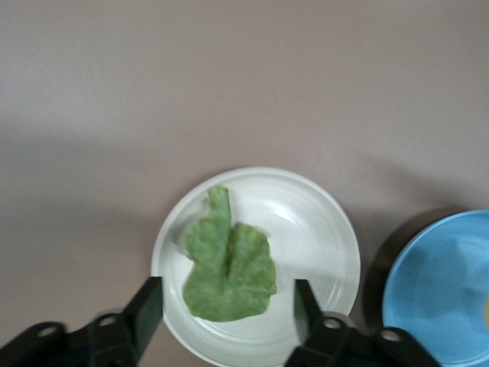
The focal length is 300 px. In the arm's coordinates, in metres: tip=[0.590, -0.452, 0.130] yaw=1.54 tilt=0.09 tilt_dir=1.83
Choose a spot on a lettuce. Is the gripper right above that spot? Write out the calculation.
Lettuce: at (227, 269)
Where the gripper would land: (226, 246)
Gap right in the picture ≈ 0.001 m
Gap up in the picture ≈ -0.024 m
Picture right, in the arm's axes = (cos(yaw), sin(yaw)) = (cos(1.54), sin(1.54)) = (0.031, 1.000)
Picture up, in the arm's axes = (-sin(yaw), cos(yaw)) = (-1.000, 0.031)
Move = gap right × picture right + gap up × picture up = 0.001 × (0.031, 1.000) + (-0.024) × (-1.000, 0.031) = (0.024, 0.000) m
New position = tip + move = (0.590, -0.452) + (0.024, 0.000) = (0.614, -0.452) m
Distance to move = √(0.024² + 0.000²) = 0.024 m
Lined up (within 0.02 m)? 0.024 ≥ 0.02, so no
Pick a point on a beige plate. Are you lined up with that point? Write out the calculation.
Beige plate: at (320, 236)
Where the gripper would land: (226, 246)
Gap right in the picture ≈ 0.092 m
Gap up in the picture ≈ 0.004 m
Picture right, in the arm's axes = (cos(yaw), sin(yaw)) = (cos(1.54), sin(1.54)) = (0.031, 1.000)
Picture up, in the arm's axes = (-sin(yaw), cos(yaw)) = (-1.000, 0.031)
Move = gap right × picture right + gap up × picture up = 0.092 × (0.031, 1.000) + 0.004 × (-1.000, 0.031) = (-0.001, 0.092) m
New position = tip + move = (0.590, -0.452) + (-0.001, 0.092) = (0.589, -0.360) m
Distance to move = √((-0.001)² + 0.092²) = 0.092 m
Lined up (within 0.02 m)? 0.092 ≥ 0.02, so no
